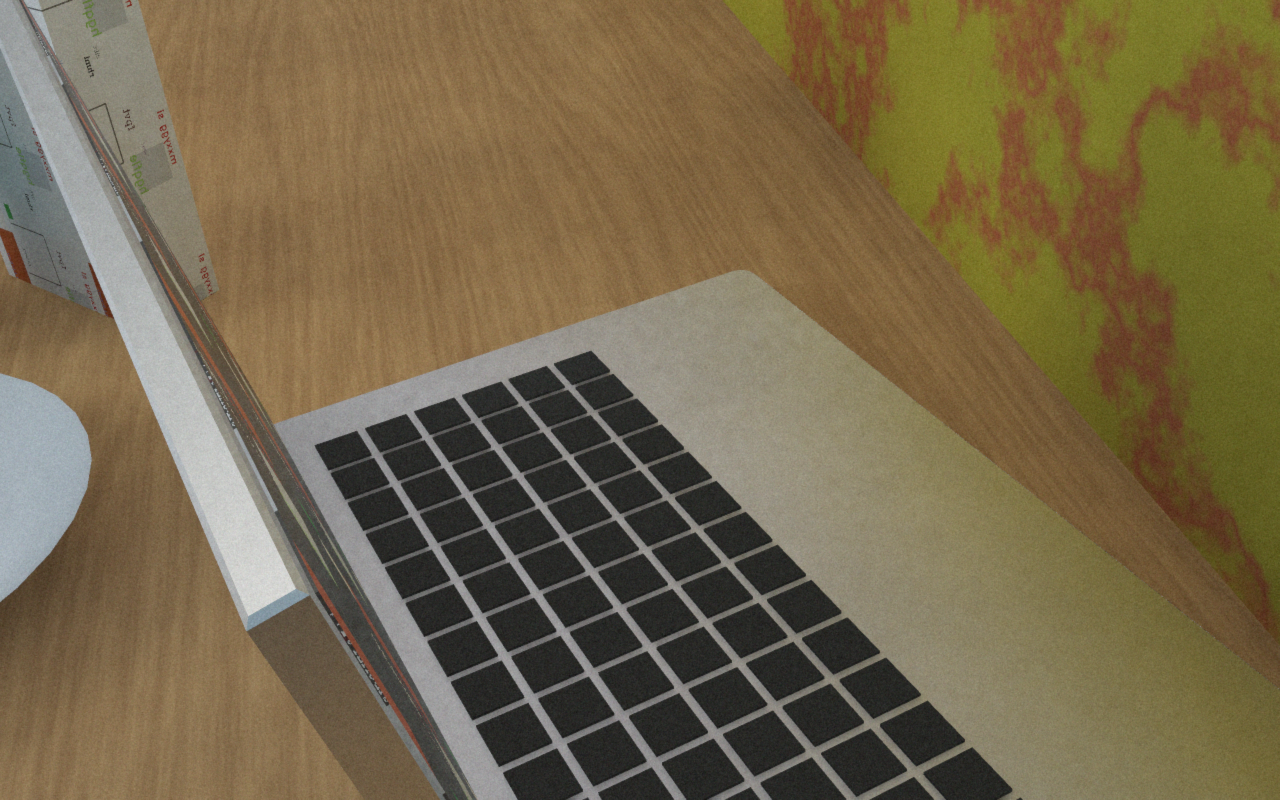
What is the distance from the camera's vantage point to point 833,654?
39.5 cm

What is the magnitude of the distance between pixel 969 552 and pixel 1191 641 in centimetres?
6.9

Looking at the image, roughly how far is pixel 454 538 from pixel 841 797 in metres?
0.157

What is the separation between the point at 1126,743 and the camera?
363 millimetres

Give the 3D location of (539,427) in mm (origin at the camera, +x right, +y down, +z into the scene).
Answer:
(-36, 10, 495)

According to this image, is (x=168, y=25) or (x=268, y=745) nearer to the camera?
(x=268, y=745)

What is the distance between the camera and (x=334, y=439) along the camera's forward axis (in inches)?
19.52

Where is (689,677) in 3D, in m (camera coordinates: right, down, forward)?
(0.014, 0.079, 0.391)

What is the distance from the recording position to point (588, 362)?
526 mm

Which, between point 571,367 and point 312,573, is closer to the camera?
point 312,573

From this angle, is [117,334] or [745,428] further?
[117,334]

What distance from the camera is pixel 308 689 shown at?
0.541ft

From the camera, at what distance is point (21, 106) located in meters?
0.552

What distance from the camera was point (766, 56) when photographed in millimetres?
798

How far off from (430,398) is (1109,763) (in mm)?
271

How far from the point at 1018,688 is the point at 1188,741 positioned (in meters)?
0.045

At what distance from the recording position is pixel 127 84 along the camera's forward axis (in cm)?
54.6

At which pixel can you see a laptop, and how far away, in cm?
[658,559], 43.3 cm
